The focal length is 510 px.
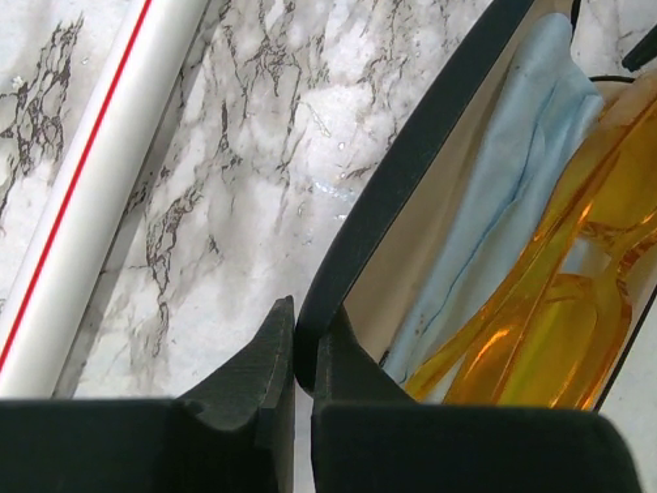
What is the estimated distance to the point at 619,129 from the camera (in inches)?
6.63

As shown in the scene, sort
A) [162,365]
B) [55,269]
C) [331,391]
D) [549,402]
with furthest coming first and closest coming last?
[162,365], [55,269], [549,402], [331,391]

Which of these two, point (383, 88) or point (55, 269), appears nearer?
point (55, 269)

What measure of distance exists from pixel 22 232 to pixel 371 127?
14.7 cm

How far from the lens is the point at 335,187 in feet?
0.664

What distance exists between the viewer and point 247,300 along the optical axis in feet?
0.652

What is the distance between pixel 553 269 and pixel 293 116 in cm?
11.4

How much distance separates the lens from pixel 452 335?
0.535 feet

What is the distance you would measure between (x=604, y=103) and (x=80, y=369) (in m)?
0.223

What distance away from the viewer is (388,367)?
0.512 feet

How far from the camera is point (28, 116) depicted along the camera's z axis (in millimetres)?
212

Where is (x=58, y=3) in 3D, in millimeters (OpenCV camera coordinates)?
(-115, -104, 218)

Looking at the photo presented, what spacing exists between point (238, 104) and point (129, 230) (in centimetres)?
6.6

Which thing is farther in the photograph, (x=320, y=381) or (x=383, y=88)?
(x=383, y=88)

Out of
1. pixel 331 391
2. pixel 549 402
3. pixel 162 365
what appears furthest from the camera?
pixel 162 365

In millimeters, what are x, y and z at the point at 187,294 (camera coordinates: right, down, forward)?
(-55, 19, 200)

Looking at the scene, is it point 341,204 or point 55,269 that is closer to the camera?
point 55,269

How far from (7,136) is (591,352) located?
0.764 ft

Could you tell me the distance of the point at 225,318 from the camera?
198 millimetres

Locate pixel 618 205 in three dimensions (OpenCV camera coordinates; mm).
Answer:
(93, -13, 161)

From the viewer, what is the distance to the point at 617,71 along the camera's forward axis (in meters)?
0.203

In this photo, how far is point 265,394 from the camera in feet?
0.269

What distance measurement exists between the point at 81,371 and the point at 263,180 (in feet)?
0.335
